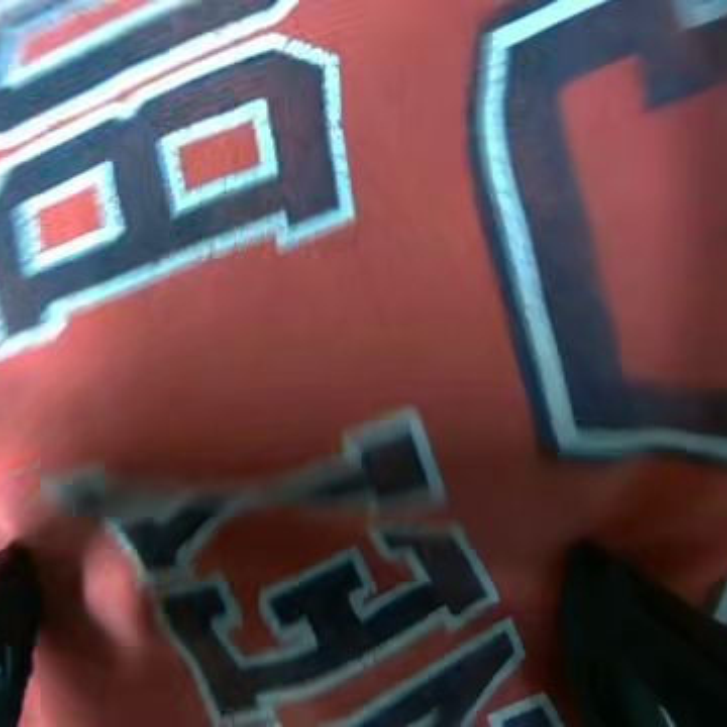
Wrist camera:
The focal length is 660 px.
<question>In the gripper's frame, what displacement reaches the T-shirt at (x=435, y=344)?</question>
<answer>right 2.1 cm, then up 3.3 cm, then forward 1.8 cm</answer>
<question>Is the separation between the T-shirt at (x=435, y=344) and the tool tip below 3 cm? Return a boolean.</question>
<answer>false</answer>
